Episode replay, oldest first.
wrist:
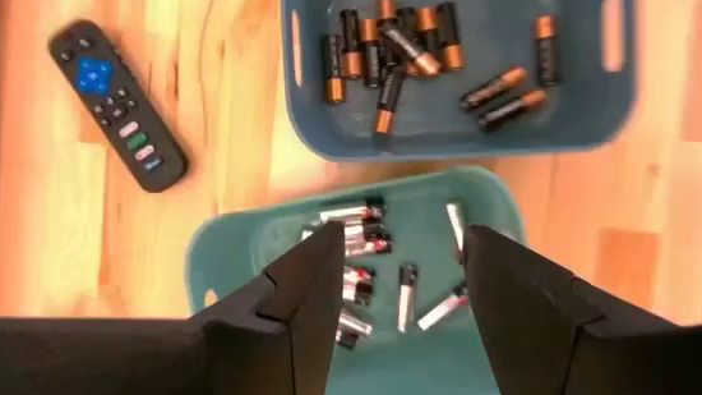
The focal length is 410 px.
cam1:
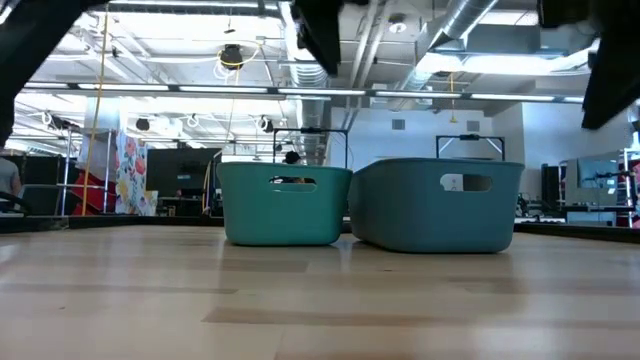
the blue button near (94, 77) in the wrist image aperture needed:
1in
